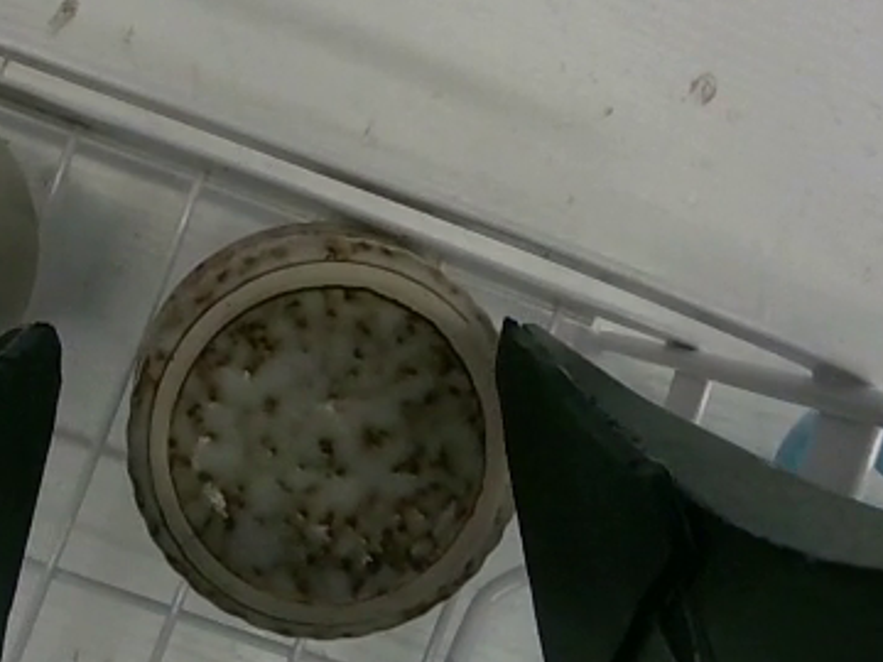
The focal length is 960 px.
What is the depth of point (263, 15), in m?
0.239
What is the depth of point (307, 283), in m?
0.152
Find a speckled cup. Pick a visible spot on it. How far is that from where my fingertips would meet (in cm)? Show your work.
Where the fingertips would meet: pixel (268, 398), depth ≈ 14.8 cm
Speckled cup: pixel (315, 430), depth ≈ 15.3 cm
Forward = object depth - fingertip depth = 15.3 - 14.8 = 0.5 cm
Right of the fingertips ≈ 0.7 cm
Down from the fingertips ≈ 0.6 cm
Straight-line distance = sqrt(forward^2 + right^2 + down^2) = sqrt(0.5^2 + 0.7^2 + 0.6^2) = 1.0 cm
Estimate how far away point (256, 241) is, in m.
0.158
